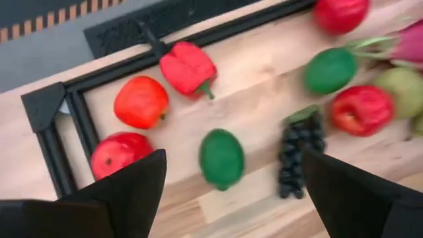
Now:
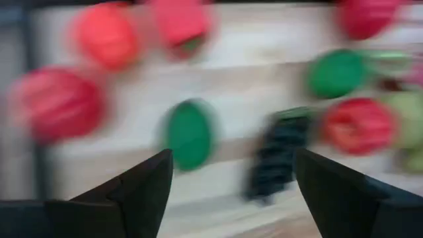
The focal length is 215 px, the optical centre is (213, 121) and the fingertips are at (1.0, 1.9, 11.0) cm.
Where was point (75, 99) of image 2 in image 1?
[131, 158]
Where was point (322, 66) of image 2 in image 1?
[314, 67]
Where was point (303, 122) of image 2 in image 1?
[311, 121]
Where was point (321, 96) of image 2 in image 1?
[322, 93]
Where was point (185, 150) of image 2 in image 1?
[223, 170]
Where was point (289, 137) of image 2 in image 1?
[303, 137]
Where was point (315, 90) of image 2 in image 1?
[315, 90]
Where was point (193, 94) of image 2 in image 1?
[215, 122]
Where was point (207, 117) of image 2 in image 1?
[231, 138]
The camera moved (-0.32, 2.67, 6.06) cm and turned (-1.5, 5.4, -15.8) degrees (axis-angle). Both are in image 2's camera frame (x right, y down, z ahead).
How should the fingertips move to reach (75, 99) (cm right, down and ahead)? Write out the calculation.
In image 1: (131, 158)
Lens distortion: small
Without the rotation = (131, 158) rotated by (1.5, -5.4, 15.8) degrees = (101, 126)
Disparity in y = 126 − 99 = 27 px
Pixels from centre = 126 − 121 = 5 px
Depth = (focal length × move down − pixels from centre × move ahead) ÷ disparity = (215 × 2.67 − 5 × 6.06) ÷ 27 = (574.05 − 30.3) ÷ 27 = 543.75 ÷ 27 = 20.1 cm
Right of the camera = (x − centre x) × depth ÷ focal length = (75 − 213) × 20.1 ÷ 215 = -12.9 cm
Down from the camera = (y − centre y) × depth ÷ focal length = (99 − 121) × 20.1 ÷ 215 = -2.1 cm
From the fingertips = (right, down, depth) − fingertips = (-12.9, -2.1, 20.1) − (1.0, 1.9, 11.0) = (-13.9, -4.0, 9.1) cm
Between the fingers? no
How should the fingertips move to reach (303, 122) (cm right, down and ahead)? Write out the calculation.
In image 1: (311, 121)
Lens distortion: small
Without the rotation = (311, 121) rotated by (1.5, -5.4, 15.8) degrees = (285, 139)
Disparity in x = 285 − 303 = -18 px
Pixels from centre = 285 − 213 = 72 px
Depth = (focal length × move right − pixels from centre × move ahead) ÷ disparity = (215 × (-0.32) − 72 × 6.06) ÷ (-18) = (-68.8 − 436.32) ÷ (-18) = -505.12 ÷ (-18) = 28.1 cm
Right of the camera ≈ 11.9 cm
Down from the camera ≈ 0.2 cm
From the fingertips = (right, down, depth) − fingertips = (11.9, 0.2, 28.1) − (1.0, 1.9, 11.0) = (10.9, -1.7, 17.1) cm
Between the fingers? no
